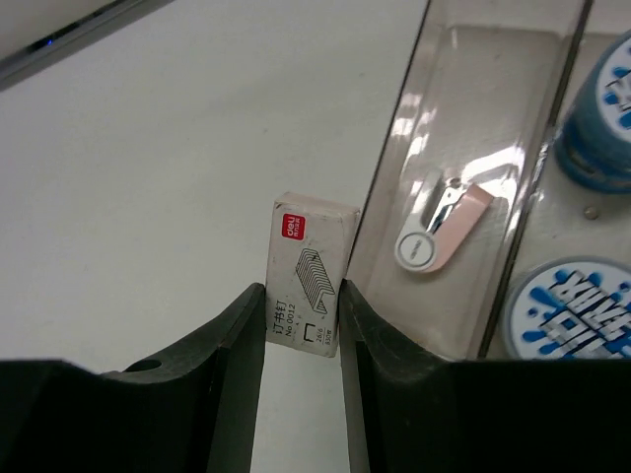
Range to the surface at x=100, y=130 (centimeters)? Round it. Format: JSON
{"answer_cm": 37}
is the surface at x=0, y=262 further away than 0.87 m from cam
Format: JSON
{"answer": false}
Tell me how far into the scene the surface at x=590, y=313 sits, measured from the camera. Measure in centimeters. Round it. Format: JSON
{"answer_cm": 16}
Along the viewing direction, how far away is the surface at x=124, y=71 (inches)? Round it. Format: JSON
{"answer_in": 15}
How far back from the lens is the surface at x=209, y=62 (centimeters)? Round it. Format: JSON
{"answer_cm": 34}
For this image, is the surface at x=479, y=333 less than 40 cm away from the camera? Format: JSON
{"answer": true}
